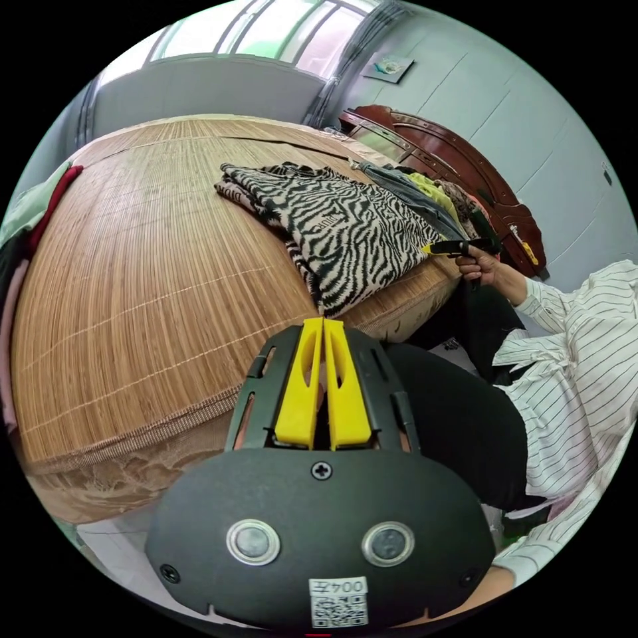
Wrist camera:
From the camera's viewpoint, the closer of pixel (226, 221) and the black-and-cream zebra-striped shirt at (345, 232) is pixel (226, 221).
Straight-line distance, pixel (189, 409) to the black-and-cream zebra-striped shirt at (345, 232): 32.8cm.
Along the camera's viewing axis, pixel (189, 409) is 12.2cm out.
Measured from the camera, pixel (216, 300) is 17.4cm away.
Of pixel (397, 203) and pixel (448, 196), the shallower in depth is pixel (397, 203).
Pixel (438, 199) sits 64.1cm from the camera.
